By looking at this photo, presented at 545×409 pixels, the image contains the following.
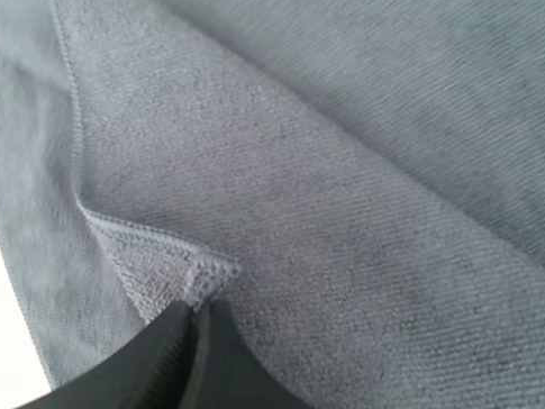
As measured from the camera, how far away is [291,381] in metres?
0.146

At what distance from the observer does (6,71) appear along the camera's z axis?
0.233 metres

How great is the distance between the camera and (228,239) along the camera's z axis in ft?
0.569

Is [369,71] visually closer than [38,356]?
Yes

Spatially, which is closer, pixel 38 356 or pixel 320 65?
pixel 320 65

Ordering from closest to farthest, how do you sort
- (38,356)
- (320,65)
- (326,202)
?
(326,202) → (320,65) → (38,356)

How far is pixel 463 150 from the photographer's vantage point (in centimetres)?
18.1

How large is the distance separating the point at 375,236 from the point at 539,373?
66mm

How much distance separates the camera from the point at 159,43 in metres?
0.196

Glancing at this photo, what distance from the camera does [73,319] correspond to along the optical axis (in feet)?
0.697

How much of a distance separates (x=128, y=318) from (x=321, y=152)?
4.64 inches

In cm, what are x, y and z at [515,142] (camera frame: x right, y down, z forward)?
(9.5, -2.5, 17.7)

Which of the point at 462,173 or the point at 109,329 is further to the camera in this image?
the point at 109,329

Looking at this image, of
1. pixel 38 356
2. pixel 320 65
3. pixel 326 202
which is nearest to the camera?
pixel 326 202

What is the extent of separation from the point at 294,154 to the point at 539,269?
9.7 centimetres

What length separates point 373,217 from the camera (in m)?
0.168

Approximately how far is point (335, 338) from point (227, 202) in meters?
0.068

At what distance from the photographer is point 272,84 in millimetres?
189

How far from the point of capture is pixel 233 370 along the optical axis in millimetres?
79

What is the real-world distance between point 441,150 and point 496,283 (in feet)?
0.190

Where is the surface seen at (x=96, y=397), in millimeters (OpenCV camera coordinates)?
(-27, 29, 64)

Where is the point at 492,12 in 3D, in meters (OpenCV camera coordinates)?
(0.087, -0.076, 0.178)
